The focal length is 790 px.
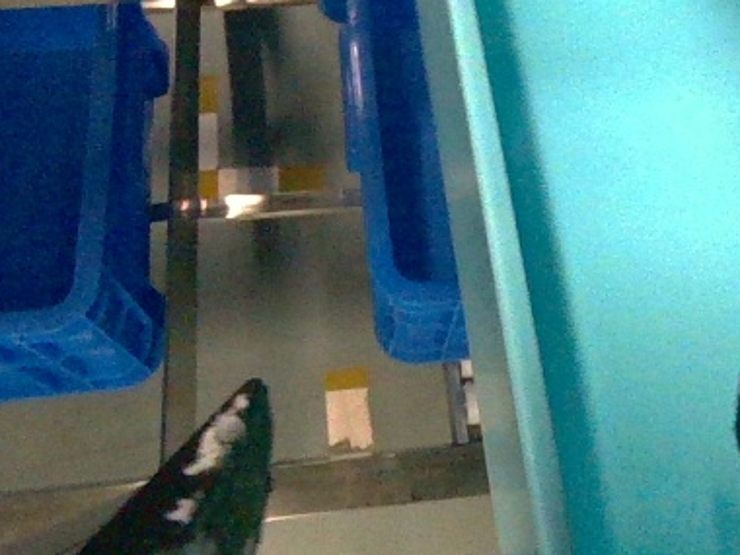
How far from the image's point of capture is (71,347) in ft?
1.636

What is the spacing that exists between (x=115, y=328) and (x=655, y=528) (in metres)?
0.396

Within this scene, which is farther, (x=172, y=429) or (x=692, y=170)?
(x=172, y=429)

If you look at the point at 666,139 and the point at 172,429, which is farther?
the point at 172,429

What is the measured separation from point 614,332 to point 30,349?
0.389 m

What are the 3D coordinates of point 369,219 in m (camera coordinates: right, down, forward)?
(0.000, -0.035, 0.469)

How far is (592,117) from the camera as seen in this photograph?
0.218 m

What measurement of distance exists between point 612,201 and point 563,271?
0.025m

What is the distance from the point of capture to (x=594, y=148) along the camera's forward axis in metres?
0.216

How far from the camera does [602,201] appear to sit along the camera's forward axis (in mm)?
212

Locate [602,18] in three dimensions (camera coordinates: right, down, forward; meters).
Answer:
(0.069, -0.077, 0.224)

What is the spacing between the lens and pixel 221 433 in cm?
8.7

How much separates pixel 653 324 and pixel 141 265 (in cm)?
42.9

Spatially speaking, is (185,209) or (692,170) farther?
(185,209)

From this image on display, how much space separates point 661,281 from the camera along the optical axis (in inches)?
8.03

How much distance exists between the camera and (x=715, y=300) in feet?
0.665

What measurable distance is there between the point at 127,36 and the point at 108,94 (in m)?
0.067

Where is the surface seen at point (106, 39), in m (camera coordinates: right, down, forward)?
(-0.174, -0.158, 0.529)

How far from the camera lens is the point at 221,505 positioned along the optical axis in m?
0.081

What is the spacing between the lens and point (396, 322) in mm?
493

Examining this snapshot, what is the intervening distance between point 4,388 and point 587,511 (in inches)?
18.60
